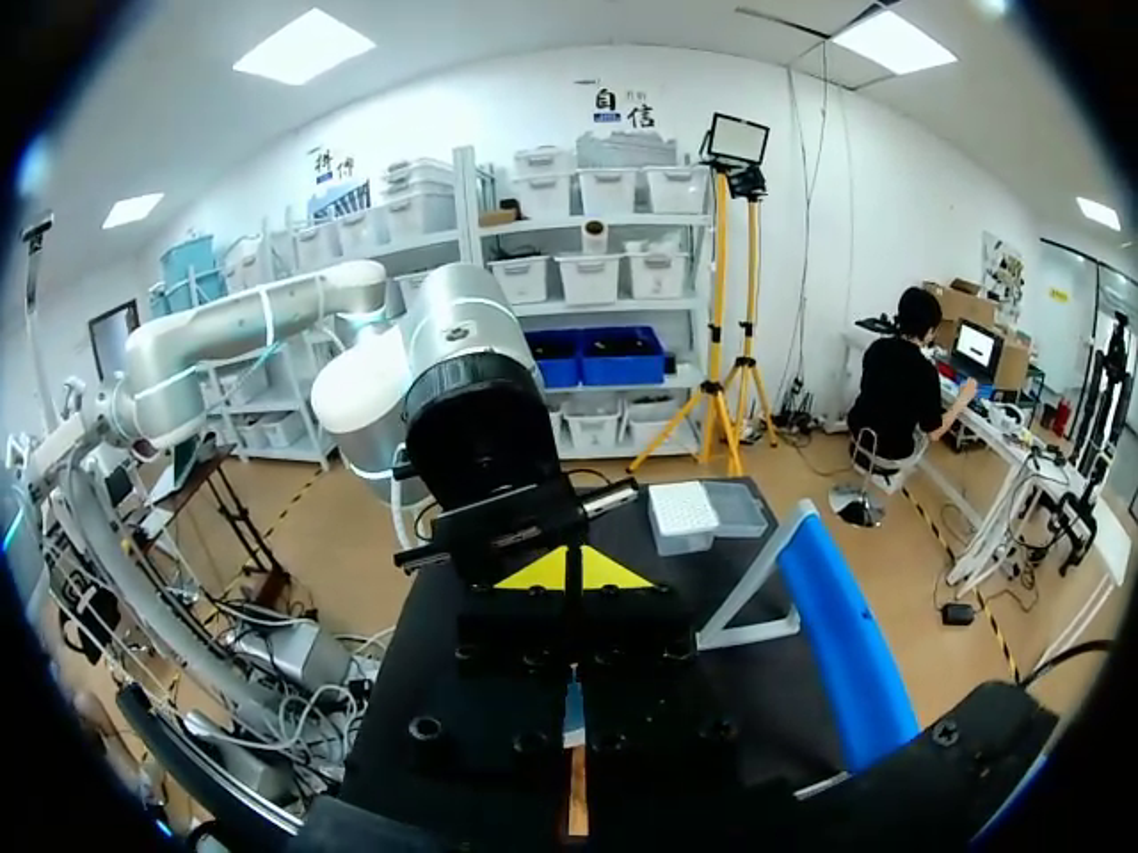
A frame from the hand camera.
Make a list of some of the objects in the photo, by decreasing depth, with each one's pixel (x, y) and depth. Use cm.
1. white storage bin: [281, 430]; 225.4 cm
2. blue storage bin: [557, 352]; 213.5 cm
3. white storage bin: [594, 422]; 202.2 cm
4. blue storage bin: [610, 356]; 200.0 cm
5. yellow tripod: [747, 374]; 190.0 cm
6. white metal shelf: [548, 308]; 178.0 cm
7. yellow tripod: [717, 413]; 177.1 cm
8. white storage bin: [521, 279]; 172.8 cm
9. white storage bin: [653, 274]; 165.2 cm
10. white storage bin: [361, 233]; 161.3 cm
11. white storage bin: [594, 278]; 161.0 cm
12. white storage bin: [317, 246]; 160.1 cm
13. white storage bin: [548, 196]; 158.8 cm
14. white storage bin: [415, 214]; 155.3 cm
15. white storage bin: [605, 192]; 152.8 cm
16. white storage bin: [546, 160]; 151.6 cm
17. white storage bin: [671, 189]; 146.5 cm

